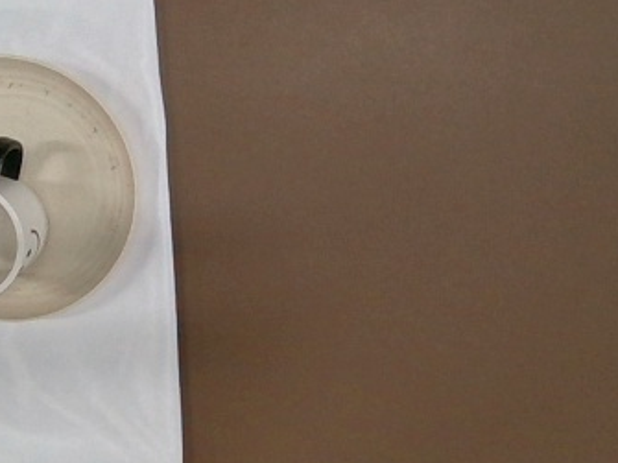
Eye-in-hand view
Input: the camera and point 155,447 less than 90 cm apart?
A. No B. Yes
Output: B. Yes
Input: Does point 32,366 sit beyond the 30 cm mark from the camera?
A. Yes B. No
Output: A. Yes
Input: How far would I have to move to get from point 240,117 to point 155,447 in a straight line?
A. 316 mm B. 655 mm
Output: A. 316 mm
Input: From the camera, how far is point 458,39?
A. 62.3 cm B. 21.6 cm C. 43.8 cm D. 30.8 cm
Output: A. 62.3 cm
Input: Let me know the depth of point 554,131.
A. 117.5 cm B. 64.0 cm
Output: B. 64.0 cm
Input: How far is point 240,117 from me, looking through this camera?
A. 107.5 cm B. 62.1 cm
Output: B. 62.1 cm
